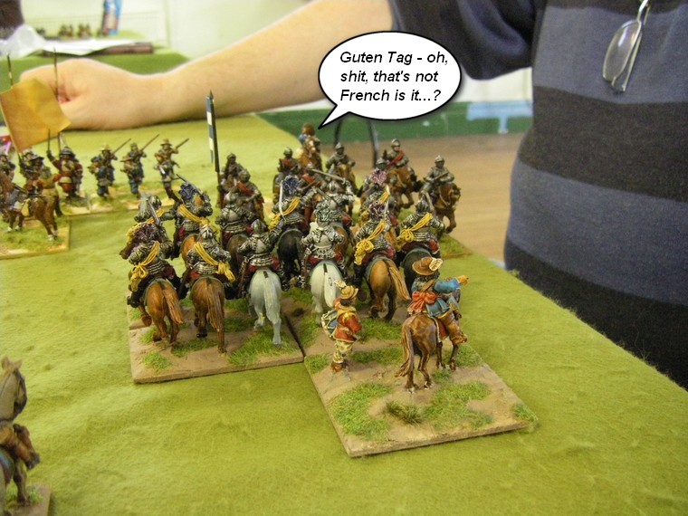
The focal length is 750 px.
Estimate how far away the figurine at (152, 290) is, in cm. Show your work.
Edges: (143, 221), (159, 341)
Actual span ≈ 4.6 cm
Span in the image = √((159 − 143)² + (341 − 221)²) = 121 px
Depth = focal length × actual span ÷ span in the image = 750 × 4.6 ÷ 121 = 28.5 cm
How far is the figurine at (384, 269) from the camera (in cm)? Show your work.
Edges: (369, 209), (395, 312)
Actual span ≈ 4.4 cm
Span in the image = √((395 − 369)² + (312 − 209)²) = 106 px
Depth = focal length × actual span ÷ span in the image = 750 × 4.4 ÷ 106 = 31.1 cm
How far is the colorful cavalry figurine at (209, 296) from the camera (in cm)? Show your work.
Edges: (211, 227), (199, 338)
Actual span ≈ 4.3 cm
Span in the image = √((211 − 199)² + (338 − 227)²) = 112 px
Depth = focal length × actual span ÷ span in the image = 750 × 4.3 ÷ 112 = 28.8 cm
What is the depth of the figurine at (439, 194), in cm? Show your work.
Edges: (438, 155), (449, 232)
Actual span ≈ 4.0 cm
Span in the image = √((449 − 438)² + (232 − 155)²) = 78 px
Depth = focal length × actual span ÷ span in the image = 750 × 4.0 ÷ 78 = 38.5 cm
